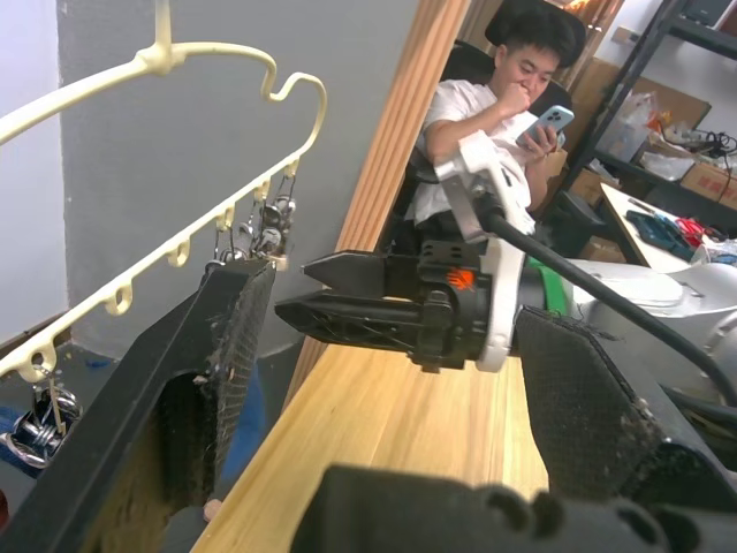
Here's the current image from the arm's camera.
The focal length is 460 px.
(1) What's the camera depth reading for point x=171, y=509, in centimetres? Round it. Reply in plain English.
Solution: Roughly 7 centimetres from the viewpoint.
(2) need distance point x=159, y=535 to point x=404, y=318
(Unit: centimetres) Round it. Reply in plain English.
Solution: I'd say 14 centimetres.
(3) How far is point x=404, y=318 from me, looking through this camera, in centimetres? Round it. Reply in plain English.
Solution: Depth: 20 centimetres.
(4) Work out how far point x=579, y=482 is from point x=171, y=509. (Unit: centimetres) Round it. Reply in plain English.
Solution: They're about 6 centimetres apart.
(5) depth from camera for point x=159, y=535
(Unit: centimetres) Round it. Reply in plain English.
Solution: About 6 centimetres.
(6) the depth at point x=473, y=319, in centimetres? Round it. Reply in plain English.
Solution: About 20 centimetres.
